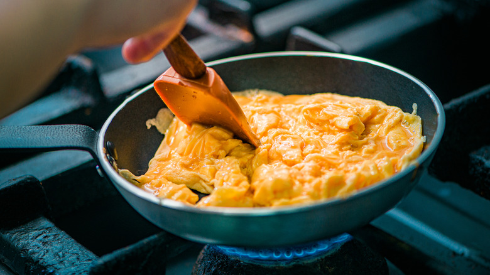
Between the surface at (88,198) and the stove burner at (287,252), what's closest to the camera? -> The stove burner at (287,252)
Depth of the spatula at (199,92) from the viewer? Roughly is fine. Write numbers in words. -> Thirty centimetres
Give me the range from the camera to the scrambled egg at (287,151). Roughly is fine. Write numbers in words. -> Thirty-one centimetres
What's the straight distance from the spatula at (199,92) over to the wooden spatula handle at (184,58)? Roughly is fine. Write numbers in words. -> Two centimetres
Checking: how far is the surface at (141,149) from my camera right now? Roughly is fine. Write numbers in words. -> Thirty-five centimetres
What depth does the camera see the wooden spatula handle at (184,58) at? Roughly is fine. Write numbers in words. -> Twenty-nine centimetres
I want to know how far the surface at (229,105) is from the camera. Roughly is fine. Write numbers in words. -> Thirty-one centimetres
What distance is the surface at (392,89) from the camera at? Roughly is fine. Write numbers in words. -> Thirty-four centimetres
